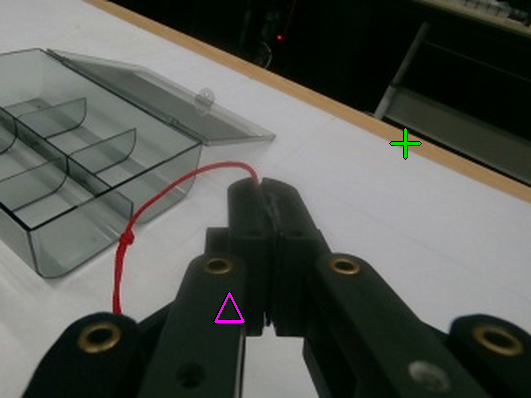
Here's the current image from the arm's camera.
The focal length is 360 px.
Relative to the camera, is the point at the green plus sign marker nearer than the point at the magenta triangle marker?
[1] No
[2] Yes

[1]

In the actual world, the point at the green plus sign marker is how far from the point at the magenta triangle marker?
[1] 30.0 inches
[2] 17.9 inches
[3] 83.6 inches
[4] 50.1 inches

[2]

